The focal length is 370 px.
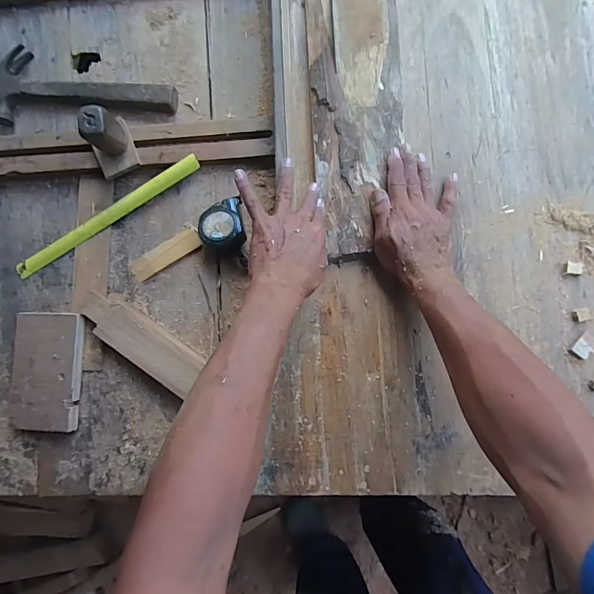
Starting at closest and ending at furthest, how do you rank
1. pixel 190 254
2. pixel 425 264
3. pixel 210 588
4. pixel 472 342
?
pixel 210 588 → pixel 472 342 → pixel 425 264 → pixel 190 254

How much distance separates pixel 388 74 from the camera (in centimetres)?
47.7

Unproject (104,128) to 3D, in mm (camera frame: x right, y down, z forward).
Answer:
(-234, -204, 437)

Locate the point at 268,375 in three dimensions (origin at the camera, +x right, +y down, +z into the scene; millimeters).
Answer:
(-24, 66, 318)

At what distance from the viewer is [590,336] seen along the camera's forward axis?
0.471 m

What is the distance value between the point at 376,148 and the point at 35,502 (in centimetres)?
132.2

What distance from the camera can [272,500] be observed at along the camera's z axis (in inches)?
46.10

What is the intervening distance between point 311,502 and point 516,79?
3.858 feet

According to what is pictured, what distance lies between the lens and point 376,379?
0.484m

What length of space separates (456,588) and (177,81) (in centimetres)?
86.6

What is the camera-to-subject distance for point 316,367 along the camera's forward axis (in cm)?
48.8

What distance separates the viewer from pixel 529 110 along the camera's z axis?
1.632 ft

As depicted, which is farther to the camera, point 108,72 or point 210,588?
point 108,72

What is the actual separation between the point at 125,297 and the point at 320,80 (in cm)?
38.8

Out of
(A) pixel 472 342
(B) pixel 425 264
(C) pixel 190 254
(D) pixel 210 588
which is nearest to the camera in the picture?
(D) pixel 210 588

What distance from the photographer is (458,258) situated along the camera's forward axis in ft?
1.598

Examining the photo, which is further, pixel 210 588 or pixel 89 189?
pixel 89 189

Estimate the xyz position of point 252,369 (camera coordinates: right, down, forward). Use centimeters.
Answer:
(-3.8, 5.9, 31.0)

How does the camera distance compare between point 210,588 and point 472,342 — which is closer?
point 210,588

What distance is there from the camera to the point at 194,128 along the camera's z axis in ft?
1.621

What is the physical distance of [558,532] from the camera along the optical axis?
0.826 ft

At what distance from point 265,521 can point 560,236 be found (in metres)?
1.107

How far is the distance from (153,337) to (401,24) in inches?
21.30
